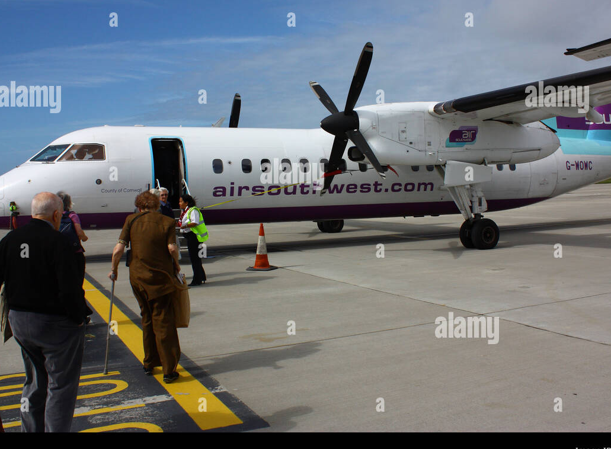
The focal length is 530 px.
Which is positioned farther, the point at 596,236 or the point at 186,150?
the point at 596,236

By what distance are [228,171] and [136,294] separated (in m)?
8.22

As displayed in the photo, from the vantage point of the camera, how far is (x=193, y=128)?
13966 mm

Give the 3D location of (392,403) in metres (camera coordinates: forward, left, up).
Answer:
(4.58, -0.73, -1.52)

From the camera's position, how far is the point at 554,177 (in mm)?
16937

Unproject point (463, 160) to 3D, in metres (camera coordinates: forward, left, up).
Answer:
(13.91, -4.12, 1.67)

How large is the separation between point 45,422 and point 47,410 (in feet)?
0.28

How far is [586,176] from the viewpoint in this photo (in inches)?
685

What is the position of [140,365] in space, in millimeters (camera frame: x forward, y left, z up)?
(5781, 1796, -1525)

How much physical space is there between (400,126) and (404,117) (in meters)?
0.24

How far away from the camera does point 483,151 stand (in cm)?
1407

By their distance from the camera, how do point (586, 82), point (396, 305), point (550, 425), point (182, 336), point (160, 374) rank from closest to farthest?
point (550, 425) → point (160, 374) → point (182, 336) → point (396, 305) → point (586, 82)

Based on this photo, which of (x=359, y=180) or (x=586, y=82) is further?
(x=359, y=180)

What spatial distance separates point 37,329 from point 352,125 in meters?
10.2

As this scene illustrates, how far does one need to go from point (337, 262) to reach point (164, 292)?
735 cm

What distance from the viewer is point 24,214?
11.5m

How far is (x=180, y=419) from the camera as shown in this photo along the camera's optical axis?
14.3 feet

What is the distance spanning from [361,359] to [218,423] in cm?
195

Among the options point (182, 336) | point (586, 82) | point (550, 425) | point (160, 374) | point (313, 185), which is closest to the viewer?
point (550, 425)

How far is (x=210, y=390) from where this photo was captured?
496 cm

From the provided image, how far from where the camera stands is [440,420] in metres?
4.25

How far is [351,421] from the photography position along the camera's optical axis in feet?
14.0
